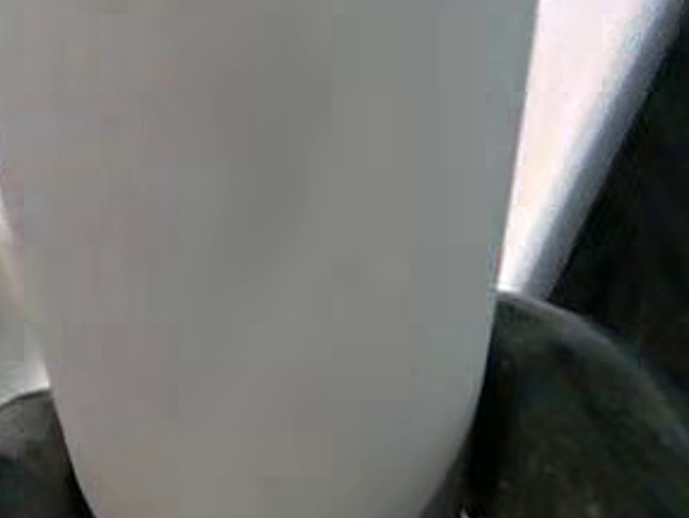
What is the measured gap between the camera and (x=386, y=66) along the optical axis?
0.059 meters

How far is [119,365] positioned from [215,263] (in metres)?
0.011

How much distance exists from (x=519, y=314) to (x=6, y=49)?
4.6cm

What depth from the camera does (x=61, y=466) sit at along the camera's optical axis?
72 mm

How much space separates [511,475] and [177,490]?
0.026 m

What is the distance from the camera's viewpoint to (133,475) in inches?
2.71

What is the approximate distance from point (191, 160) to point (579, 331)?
3.7 centimetres

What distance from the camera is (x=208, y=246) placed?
2.37 inches

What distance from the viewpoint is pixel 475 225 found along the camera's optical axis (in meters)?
0.066

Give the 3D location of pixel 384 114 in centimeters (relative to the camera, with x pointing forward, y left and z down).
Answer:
(6.0, -0.2, -0.9)

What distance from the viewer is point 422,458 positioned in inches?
2.95

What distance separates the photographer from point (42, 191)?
0.060 meters

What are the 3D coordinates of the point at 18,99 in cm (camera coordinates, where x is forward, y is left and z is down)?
(5.8, 2.0, -1.0)

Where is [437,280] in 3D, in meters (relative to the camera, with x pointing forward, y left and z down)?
(0.066, -0.006, 0.001)

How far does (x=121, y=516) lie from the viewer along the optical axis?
0.233ft

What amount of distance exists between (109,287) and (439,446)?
29mm

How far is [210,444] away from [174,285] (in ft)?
0.041

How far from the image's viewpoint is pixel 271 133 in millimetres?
58
